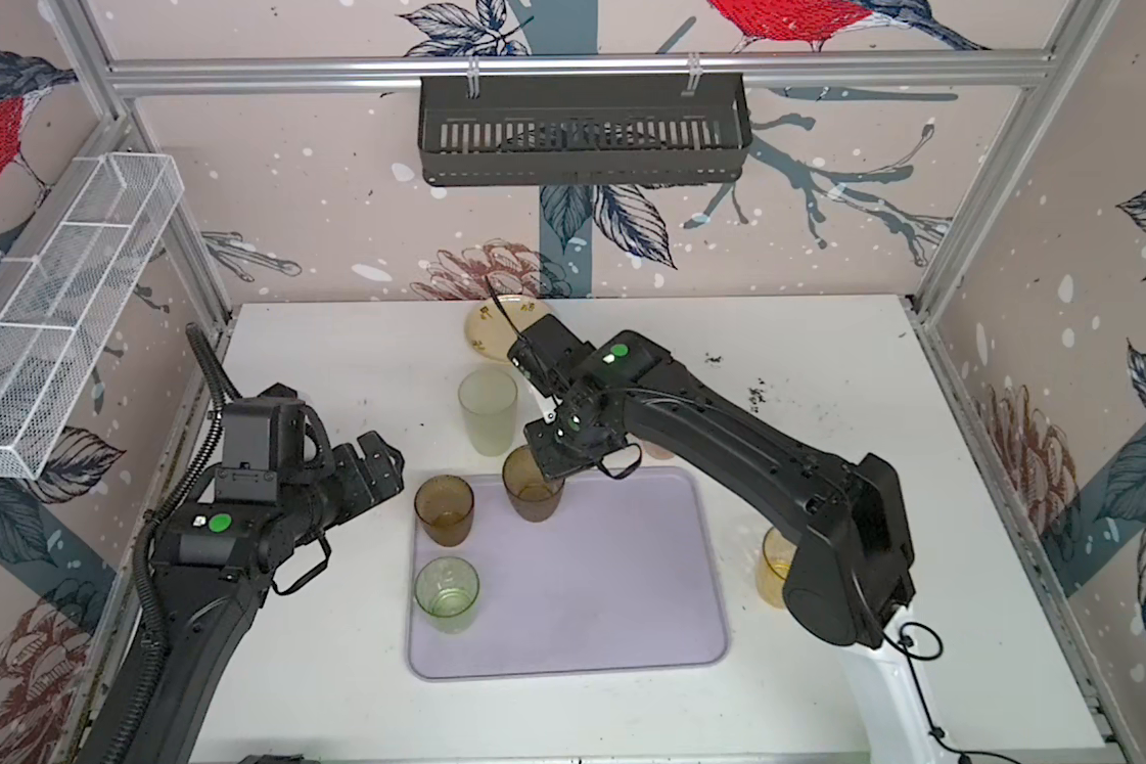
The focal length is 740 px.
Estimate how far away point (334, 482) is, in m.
0.69
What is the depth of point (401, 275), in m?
1.23
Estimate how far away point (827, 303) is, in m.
1.24
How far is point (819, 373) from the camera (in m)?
1.14
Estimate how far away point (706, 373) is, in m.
1.15
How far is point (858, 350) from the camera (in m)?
1.17
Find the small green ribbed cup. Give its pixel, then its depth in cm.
(446, 586), 90.7 cm
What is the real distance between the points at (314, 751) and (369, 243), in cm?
71.8
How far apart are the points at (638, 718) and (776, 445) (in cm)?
42.4
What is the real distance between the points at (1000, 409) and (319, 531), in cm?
96.8
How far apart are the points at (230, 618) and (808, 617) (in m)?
0.42
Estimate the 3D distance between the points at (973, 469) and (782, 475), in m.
0.64
